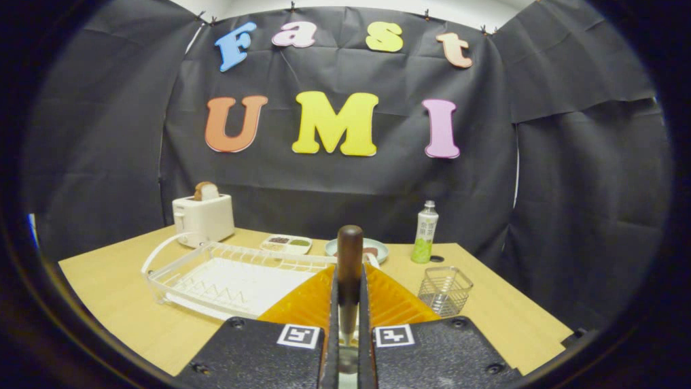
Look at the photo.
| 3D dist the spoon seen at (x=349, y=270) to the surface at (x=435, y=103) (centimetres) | 93 |
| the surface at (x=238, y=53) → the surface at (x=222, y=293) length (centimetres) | 109 |
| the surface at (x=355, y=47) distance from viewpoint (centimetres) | 78 |
